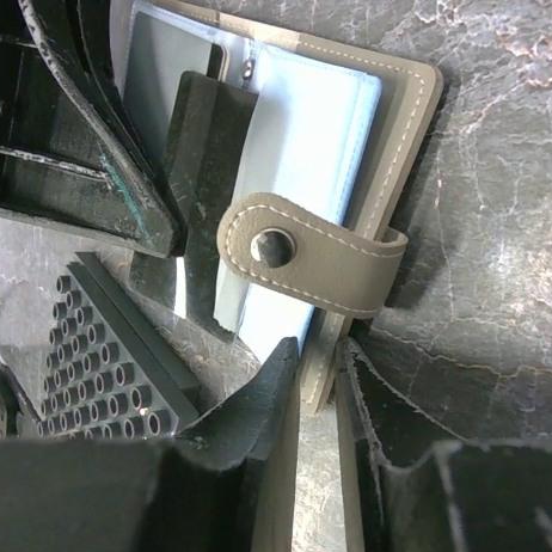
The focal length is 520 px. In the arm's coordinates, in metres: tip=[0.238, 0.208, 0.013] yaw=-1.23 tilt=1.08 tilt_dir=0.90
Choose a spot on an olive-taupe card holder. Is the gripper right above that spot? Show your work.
Olive-taupe card holder: pixel (337, 275)
Going straight down, the gripper lands at: (321, 345)
Error right in the image ≈ 0.023 m
Error up in the image ≈ 0.021 m
Image right, in the arm's axes = (cos(yaw), sin(yaw)) = (cos(-1.23), sin(-1.23)) = (0.334, -0.942)
Image up, in the arm's axes = (-sin(yaw), cos(yaw)) = (0.942, 0.334)
Move = error right × image right + error up × image up = 0.023 × (0.334, -0.942) + 0.021 × (0.942, 0.334) = (0.027, -0.015) m
Goal = tip + move = (0.238, 0.208) + (0.027, -0.015) = (0.265, 0.193) m
Length of the move = √(0.027² + (-0.015)²) = 0.031 m
Lined up (within 0.02 m)? 0.031 ≥ 0.02, so no
